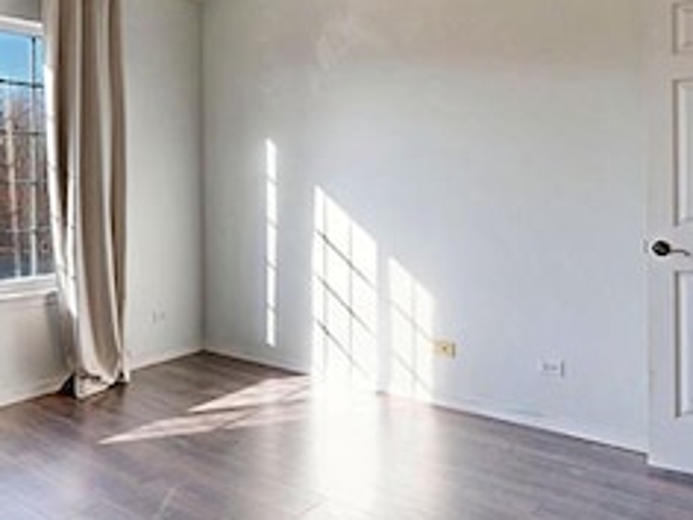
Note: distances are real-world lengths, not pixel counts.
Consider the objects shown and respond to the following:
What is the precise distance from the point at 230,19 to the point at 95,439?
9.53 feet

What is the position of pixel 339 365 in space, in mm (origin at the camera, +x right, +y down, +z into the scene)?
(-78, 632, 4507)

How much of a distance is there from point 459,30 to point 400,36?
374 millimetres

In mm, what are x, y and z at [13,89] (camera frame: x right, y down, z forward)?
(-2019, -1031, 3893)

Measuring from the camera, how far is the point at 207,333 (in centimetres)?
519

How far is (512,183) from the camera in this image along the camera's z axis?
146 inches

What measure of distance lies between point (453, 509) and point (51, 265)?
2767 mm

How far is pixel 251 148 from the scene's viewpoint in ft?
15.6

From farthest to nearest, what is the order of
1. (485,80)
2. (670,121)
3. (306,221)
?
(306,221) > (485,80) > (670,121)

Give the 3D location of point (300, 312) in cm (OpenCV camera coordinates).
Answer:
(-33, 32, 465)

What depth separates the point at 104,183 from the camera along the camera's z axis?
4121 millimetres

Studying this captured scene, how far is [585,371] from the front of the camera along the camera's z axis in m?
3.65

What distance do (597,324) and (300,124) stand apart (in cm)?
213

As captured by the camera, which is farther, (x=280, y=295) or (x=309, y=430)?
(x=280, y=295)

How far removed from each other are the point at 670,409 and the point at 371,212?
183 centimetres

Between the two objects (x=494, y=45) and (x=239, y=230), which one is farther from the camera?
(x=239, y=230)

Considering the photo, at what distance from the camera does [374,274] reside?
4.29 metres

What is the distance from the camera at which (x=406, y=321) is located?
4185 millimetres

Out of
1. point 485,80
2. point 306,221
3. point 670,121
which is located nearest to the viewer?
point 670,121

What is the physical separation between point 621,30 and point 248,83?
7.94 feet

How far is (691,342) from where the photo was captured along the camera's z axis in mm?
3264

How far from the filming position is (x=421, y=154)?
4.01 meters

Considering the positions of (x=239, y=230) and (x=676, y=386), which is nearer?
(x=676, y=386)
